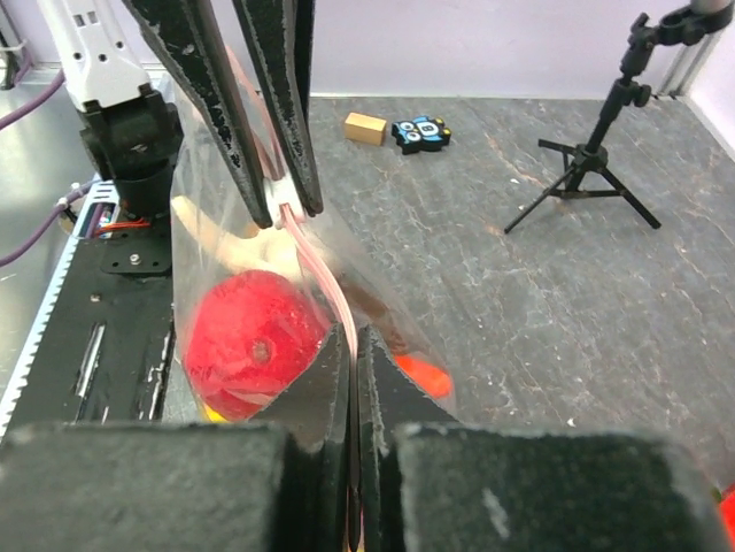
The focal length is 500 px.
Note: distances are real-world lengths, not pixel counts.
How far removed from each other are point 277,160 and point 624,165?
0.646 metres

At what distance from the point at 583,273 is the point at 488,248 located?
0.104m

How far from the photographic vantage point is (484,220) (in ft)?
1.894

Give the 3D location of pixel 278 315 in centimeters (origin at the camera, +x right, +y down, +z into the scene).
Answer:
(-3.6, 1.6, 20.3)

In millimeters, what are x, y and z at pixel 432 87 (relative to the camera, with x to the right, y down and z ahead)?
(104, -301, 797)

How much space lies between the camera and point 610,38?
29.74 inches

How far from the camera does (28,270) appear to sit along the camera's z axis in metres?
0.493

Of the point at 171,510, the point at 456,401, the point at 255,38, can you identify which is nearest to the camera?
the point at 171,510

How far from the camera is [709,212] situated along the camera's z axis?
61.0 cm

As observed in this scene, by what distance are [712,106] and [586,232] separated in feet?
1.258

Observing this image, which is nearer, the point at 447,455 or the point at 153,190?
the point at 447,455

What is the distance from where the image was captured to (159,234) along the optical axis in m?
0.522

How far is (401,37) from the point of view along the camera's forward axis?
2.402ft

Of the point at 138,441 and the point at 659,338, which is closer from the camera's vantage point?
the point at 138,441

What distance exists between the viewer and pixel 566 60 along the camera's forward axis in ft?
2.554

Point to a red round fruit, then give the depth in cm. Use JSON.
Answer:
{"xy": [249, 339], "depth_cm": 20.5}

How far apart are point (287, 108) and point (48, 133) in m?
0.652

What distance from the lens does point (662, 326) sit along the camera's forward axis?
0.499m
